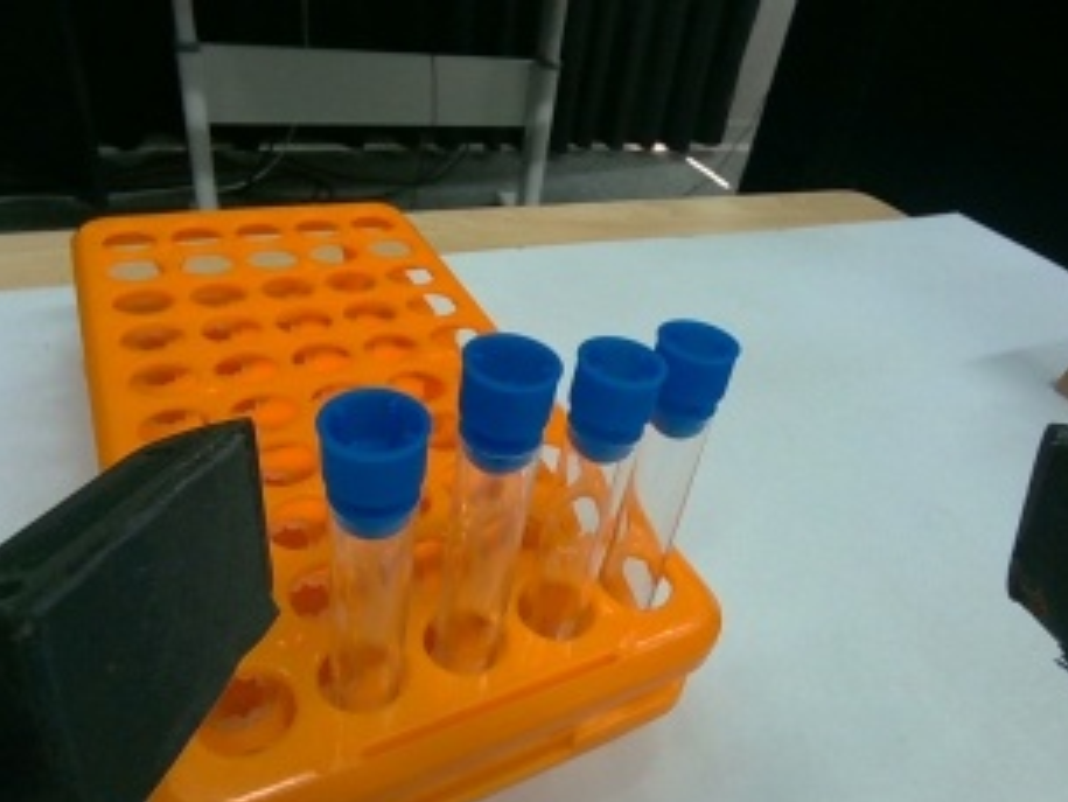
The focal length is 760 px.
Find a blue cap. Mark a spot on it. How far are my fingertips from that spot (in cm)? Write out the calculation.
Where the fingertips would meet: pixel (632, 472), depth ~ 11.4 cm
Blue cap: pixel (372, 422), depth ~ 11.4 cm
Ahead = object depth - fingertip depth = 11.4 - 11.4 = 0.0 cm
Right of the fingertips ~ -3.9 cm
Down from the fingertips ~ -0.7 cm
Distance = sqrt(ahead**2 + right**2 + down**2) = sqrt(0.0**2 + (-3.9)**2 + (-0.7)**2) = 4.0 cm
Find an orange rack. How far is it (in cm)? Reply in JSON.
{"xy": [253, 309], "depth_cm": 25.1}
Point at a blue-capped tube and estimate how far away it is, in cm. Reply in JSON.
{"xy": [512, 365], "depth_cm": 12.5}
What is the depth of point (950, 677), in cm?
24.0
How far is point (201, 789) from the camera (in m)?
0.13
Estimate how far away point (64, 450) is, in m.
0.25
